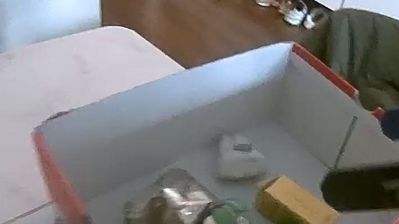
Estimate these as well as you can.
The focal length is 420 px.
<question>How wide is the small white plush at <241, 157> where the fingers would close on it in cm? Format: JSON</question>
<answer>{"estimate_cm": 4}</answer>
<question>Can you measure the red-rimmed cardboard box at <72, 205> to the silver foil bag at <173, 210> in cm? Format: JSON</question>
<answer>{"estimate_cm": 9}</answer>
